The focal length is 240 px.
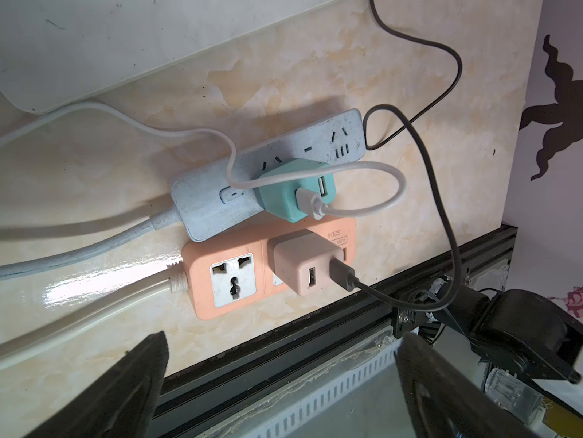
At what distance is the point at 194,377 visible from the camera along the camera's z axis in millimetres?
218

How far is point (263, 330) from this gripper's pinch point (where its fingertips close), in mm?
164

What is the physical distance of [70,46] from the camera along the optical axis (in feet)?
0.390

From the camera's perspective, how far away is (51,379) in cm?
15.8

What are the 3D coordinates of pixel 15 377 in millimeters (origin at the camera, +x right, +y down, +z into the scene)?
(-175, 93, 147)

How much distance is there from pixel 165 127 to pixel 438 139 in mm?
343

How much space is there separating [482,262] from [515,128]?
24.1cm

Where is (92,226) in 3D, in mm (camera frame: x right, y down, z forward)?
(-130, 4, 152)

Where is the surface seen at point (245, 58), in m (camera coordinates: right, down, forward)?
(-0.036, -0.115, 0.182)

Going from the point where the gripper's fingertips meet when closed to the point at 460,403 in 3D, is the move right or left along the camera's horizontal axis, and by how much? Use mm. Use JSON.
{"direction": "right", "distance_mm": 50}

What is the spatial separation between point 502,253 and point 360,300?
0.434 meters

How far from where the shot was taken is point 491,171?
45.5 cm

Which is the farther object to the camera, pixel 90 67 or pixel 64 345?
pixel 64 345

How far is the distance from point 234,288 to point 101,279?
0.301 ft

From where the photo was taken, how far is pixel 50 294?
0.485ft

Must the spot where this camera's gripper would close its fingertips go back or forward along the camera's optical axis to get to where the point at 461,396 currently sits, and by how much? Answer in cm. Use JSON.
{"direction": "back", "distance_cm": 2.8}

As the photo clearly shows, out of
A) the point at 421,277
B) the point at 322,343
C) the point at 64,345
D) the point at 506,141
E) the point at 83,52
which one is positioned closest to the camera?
the point at 83,52

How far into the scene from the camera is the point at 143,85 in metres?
0.151

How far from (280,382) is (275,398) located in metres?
0.016

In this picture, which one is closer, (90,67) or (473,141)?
(90,67)

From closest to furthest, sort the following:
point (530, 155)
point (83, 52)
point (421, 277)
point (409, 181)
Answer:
point (83, 52), point (409, 181), point (421, 277), point (530, 155)

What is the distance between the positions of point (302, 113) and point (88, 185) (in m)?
0.171

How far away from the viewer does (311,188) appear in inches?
5.94

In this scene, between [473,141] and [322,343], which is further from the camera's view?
[473,141]

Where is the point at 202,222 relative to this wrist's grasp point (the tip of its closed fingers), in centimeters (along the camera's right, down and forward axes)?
(-5.6, -4.6, 6.8)

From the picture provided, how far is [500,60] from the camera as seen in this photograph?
0.392 meters

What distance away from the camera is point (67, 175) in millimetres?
140
